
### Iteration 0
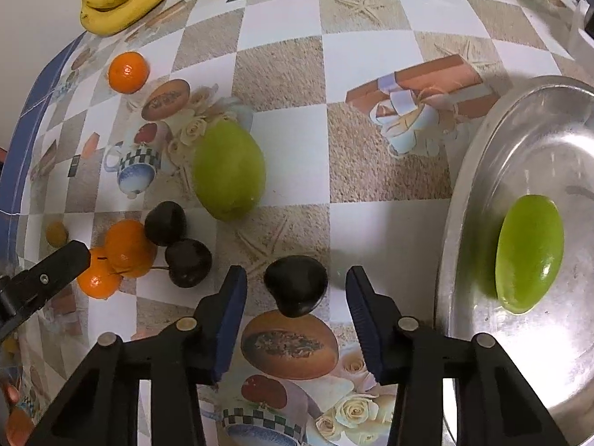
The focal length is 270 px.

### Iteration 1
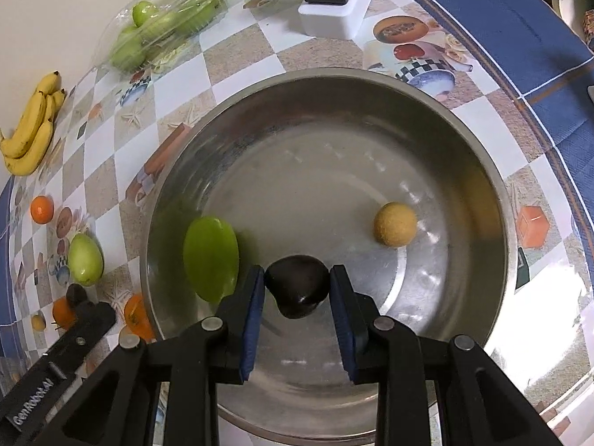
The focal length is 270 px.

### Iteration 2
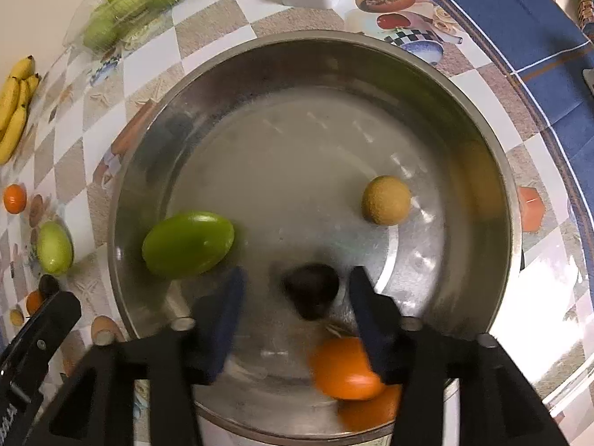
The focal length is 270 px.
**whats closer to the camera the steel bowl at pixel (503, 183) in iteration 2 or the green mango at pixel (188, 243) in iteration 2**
The steel bowl.

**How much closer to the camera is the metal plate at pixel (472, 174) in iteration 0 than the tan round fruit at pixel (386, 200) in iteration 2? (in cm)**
3.0 cm.

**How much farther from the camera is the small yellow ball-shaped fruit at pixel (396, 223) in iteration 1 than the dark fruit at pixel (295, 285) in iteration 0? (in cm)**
2.5 cm.

